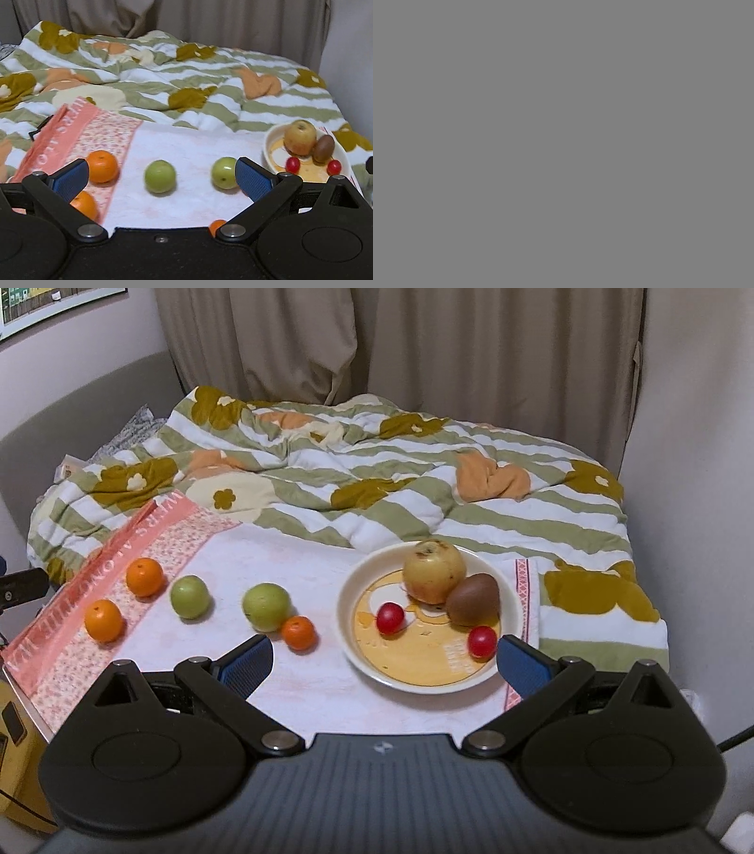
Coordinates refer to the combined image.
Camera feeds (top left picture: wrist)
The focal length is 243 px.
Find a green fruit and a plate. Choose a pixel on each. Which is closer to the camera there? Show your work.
Green fruit: pixel (160, 176), depth ≈ 36.5 cm
Plate: pixel (272, 139), depth ≈ 46.3 cm
Comparison: 36.5 < 46.3
Closer to the camera: green fruit
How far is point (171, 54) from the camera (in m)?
1.253
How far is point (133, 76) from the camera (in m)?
1.054
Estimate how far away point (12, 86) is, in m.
0.926
